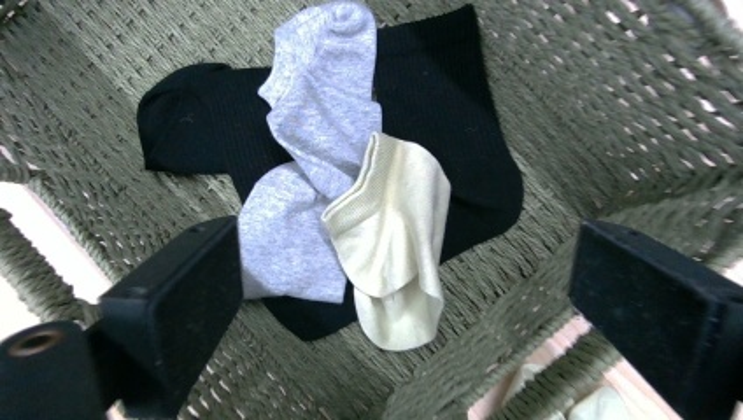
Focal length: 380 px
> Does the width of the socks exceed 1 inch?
Yes
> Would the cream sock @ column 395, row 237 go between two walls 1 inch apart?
No
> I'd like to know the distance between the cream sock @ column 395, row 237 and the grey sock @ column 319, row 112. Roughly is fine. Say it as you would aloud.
Three inches
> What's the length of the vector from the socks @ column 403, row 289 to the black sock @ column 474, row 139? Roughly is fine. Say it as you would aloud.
Four inches
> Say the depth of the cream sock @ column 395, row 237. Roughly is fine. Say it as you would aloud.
Nine inches
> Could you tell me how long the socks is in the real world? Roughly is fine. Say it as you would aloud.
Five inches
